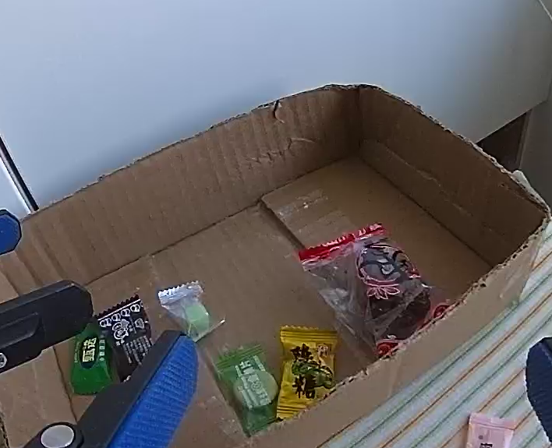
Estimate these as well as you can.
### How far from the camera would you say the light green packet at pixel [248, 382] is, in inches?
Measured from the camera, the light green packet at pixel [248, 382] is 8.7 in away.

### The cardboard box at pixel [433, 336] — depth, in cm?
Seen from the camera, the cardboard box at pixel [433, 336] lies at a depth of 17.7 cm.

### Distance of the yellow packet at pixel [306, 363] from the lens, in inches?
The yellow packet at pixel [306, 363] lies at roughly 8.6 in from the camera.

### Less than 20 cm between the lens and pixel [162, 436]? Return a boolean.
true

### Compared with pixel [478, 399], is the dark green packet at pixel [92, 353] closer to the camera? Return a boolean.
false

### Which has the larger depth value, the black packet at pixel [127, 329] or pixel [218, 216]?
As for the black packet at pixel [127, 329] and pixel [218, 216], the farther away is pixel [218, 216].

